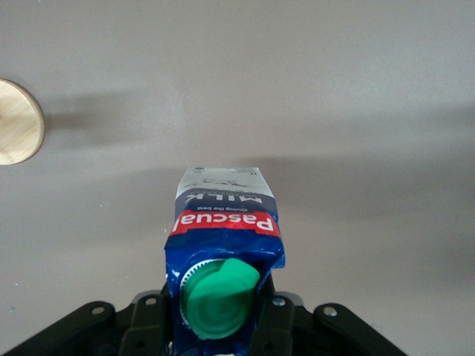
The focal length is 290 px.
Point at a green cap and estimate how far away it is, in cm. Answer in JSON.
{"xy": [218, 292], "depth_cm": 11.8}
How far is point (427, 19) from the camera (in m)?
0.400
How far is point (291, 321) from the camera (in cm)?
10.3
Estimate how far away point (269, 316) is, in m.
0.105
